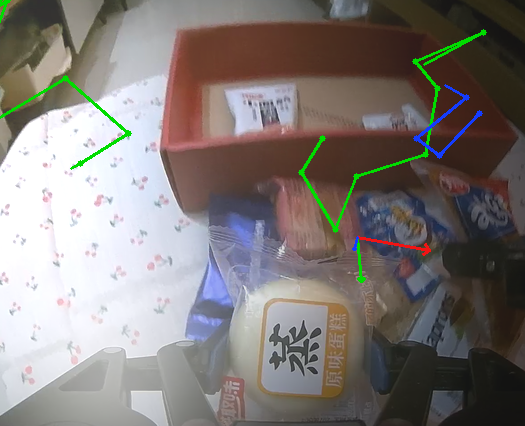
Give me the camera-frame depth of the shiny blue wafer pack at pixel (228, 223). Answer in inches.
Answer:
Approximately 9.0 in.
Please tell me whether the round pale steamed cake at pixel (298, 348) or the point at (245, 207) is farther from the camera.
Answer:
The point at (245, 207).
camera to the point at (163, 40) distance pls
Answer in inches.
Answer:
Approximately 41.6 in.
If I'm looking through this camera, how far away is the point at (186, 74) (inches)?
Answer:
Approximately 11.9 in.
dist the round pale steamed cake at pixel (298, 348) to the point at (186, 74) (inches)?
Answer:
Approximately 11.0 in.
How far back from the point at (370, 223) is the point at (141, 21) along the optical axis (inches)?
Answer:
Approximately 38.0 in.
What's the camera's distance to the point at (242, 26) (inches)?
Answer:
Approximately 12.2 in.
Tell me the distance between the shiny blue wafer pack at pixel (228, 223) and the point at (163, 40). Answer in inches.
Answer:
Approximately 43.2 in.
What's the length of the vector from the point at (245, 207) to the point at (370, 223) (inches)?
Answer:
Approximately 3.6 in.
